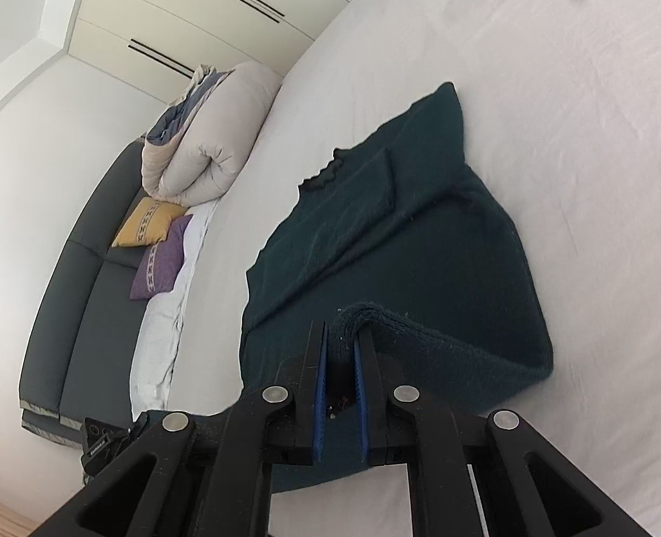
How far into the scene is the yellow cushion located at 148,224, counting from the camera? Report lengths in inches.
About 59.7 inches.
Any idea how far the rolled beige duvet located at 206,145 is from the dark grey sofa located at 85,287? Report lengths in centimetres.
~113.8 centimetres
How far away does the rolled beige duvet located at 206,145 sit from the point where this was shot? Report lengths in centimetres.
It's 119.3 centimetres away.
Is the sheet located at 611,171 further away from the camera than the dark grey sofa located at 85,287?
Nope.
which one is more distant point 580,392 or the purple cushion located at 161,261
I think the purple cushion located at 161,261.
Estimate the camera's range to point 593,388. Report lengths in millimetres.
The camera is 143 millimetres from point 593,388.
